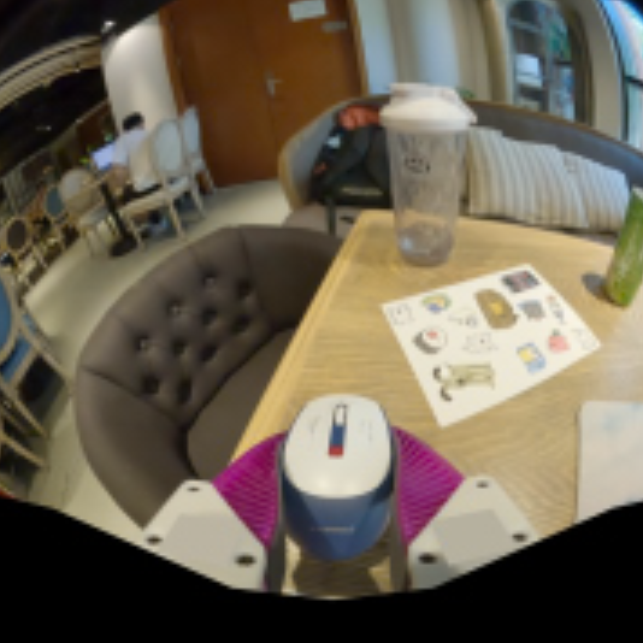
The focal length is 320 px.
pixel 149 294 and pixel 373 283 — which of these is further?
pixel 149 294

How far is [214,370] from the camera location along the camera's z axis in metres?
0.636

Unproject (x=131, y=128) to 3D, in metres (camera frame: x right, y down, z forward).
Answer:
(-1.655, -1.637, 1.939)

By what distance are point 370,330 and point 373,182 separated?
83.3 cm

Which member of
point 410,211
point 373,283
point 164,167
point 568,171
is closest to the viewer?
point 410,211

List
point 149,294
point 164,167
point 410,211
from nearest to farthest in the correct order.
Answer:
point 410,211 < point 149,294 < point 164,167

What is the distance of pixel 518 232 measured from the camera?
0.403m

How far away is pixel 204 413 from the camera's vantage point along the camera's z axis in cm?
60.2

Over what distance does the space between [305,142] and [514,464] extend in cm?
118.2

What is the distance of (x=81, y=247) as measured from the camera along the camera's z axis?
119.28 inches

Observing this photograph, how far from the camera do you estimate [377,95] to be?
3.879ft

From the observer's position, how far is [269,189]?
2855 millimetres

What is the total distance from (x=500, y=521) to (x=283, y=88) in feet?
10.697

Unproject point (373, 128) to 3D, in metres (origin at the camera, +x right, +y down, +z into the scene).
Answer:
(0.216, -0.817, 1.145)

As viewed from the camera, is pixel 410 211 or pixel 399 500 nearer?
pixel 399 500

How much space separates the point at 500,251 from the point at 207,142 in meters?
3.476

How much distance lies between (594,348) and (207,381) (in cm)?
65.8

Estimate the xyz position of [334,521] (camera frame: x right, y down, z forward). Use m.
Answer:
(0.004, 0.079, 0.106)

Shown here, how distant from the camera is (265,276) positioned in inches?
26.31

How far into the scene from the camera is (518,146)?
0.888 m

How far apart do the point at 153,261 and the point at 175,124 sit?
1.111m

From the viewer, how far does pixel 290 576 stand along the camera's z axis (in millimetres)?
168

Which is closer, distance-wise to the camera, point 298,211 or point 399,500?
point 399,500
